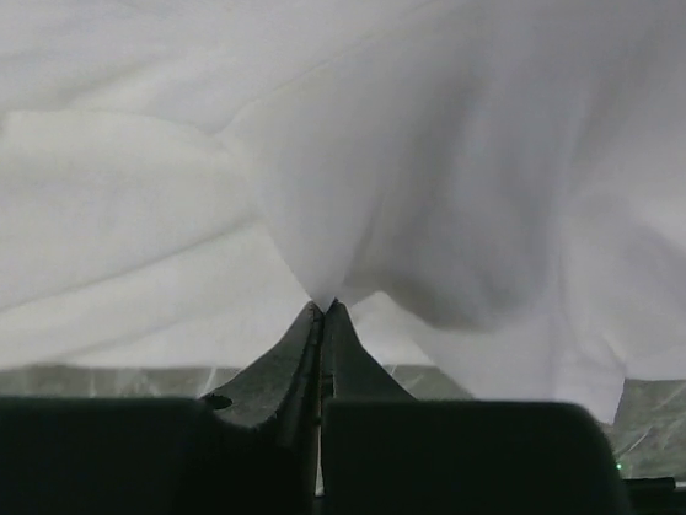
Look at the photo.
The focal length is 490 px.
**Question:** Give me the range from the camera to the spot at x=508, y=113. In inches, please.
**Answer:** 5.1

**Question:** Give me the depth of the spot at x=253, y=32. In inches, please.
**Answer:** 4.7

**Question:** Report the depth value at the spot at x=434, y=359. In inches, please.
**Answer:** 7.5

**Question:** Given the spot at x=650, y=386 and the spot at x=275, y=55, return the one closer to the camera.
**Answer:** spot at x=275, y=55

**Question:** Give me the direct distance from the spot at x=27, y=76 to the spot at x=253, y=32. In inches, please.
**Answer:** 2.4

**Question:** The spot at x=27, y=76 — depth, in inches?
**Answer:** 4.9

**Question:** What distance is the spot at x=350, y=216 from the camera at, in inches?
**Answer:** 5.9

